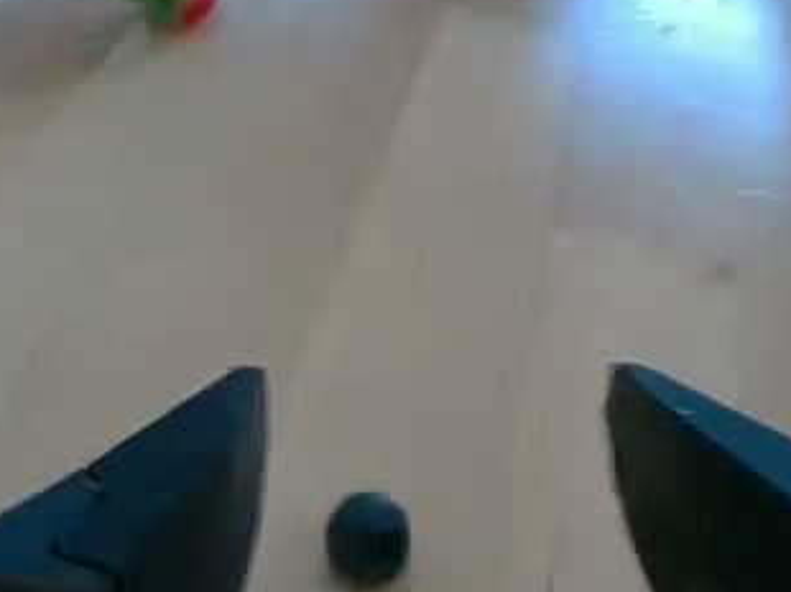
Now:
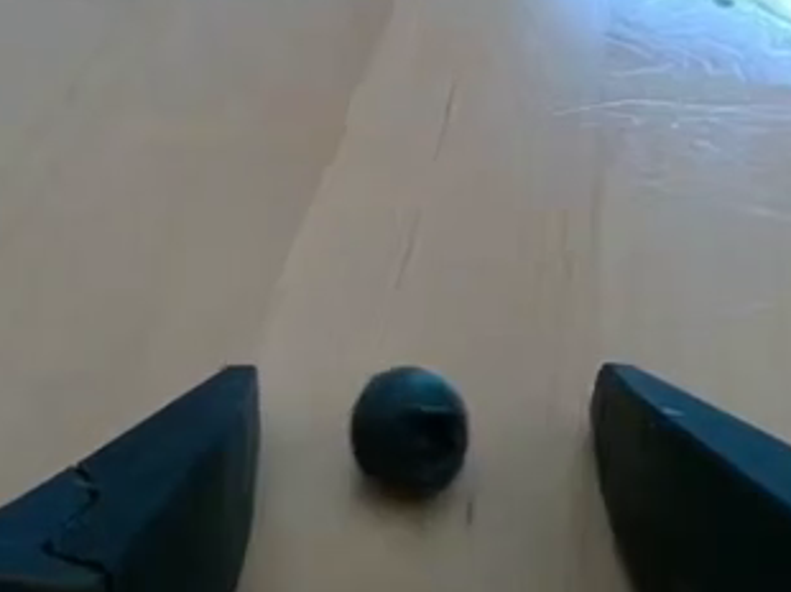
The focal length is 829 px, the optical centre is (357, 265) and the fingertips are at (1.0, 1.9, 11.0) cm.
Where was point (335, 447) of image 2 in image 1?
[313, 545]
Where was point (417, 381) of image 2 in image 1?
[375, 505]
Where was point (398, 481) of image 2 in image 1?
[360, 576]
